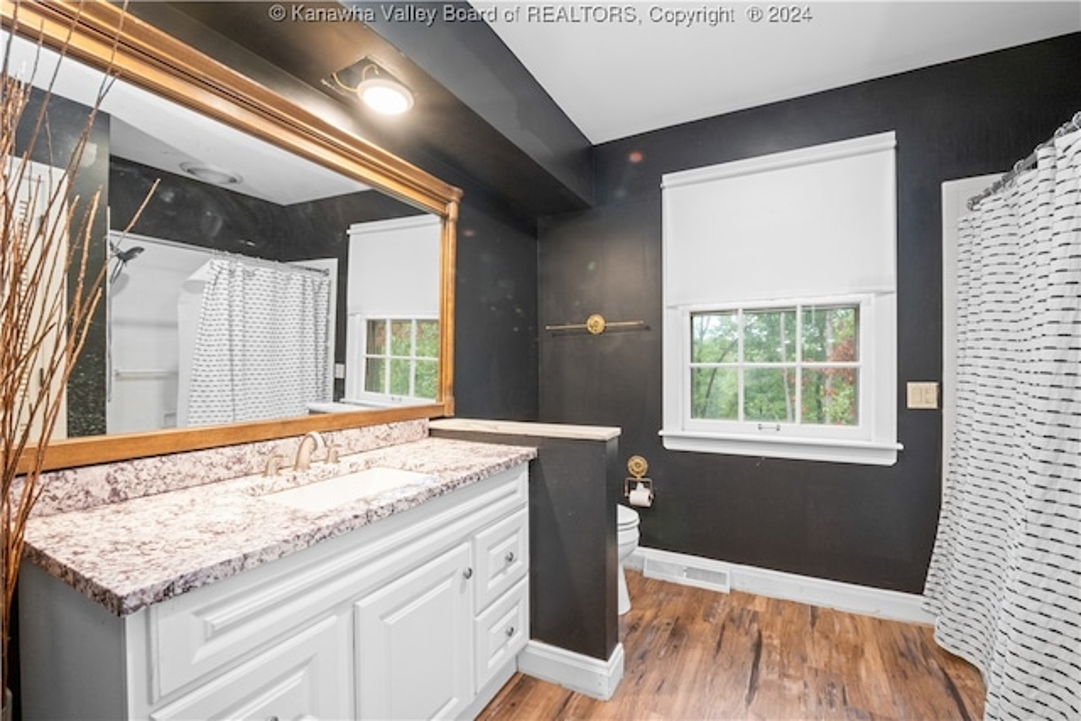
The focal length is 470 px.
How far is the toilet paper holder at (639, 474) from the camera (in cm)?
273.8
